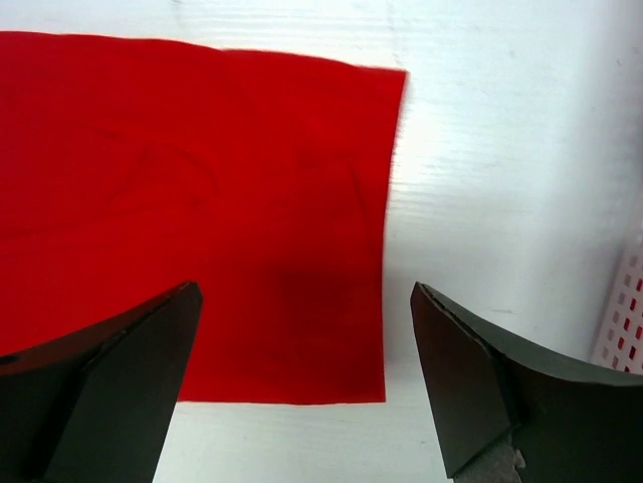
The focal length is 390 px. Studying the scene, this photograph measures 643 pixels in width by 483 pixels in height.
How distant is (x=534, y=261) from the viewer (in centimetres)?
23.0

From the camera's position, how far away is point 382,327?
0.787 feet

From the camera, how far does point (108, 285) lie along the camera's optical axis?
24.3cm

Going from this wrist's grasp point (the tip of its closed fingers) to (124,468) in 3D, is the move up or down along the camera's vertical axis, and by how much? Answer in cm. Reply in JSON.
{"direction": "down", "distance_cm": 3.6}

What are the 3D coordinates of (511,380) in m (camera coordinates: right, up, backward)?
(0.035, -0.025, -0.073)

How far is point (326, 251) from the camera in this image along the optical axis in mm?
233

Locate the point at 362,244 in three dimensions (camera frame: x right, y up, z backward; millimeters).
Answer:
(24, 2, -232)

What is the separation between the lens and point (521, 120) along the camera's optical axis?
0.218m

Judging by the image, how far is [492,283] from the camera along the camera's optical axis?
233 millimetres

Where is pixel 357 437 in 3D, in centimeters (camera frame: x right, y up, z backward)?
(2.3, -12.2, -25.3)

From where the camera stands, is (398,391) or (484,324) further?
(398,391)

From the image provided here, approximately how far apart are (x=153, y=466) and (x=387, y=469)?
0.626ft

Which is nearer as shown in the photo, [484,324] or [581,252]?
[484,324]

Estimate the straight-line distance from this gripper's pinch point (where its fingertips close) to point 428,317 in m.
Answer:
0.047

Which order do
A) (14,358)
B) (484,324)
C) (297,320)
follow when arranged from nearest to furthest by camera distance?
(14,358), (484,324), (297,320)

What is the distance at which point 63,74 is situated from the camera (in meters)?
0.223

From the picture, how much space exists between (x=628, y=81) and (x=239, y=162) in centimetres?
21.9

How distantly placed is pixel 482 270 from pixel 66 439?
0.708 ft

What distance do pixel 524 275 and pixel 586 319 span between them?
0.153 ft

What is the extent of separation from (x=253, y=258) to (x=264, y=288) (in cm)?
2.0

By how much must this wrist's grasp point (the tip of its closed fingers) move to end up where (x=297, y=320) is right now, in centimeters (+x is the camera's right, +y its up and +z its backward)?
(-0.8, -2.8, -9.2)

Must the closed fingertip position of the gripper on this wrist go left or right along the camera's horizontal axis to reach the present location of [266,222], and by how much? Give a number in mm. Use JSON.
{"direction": "left", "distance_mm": 26}

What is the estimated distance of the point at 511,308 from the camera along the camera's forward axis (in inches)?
9.25

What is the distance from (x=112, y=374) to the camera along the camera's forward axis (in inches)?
3.40

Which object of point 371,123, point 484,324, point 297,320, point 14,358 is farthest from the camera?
point 297,320

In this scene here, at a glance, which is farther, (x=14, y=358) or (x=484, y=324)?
(x=484, y=324)

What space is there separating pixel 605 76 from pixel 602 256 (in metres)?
0.100
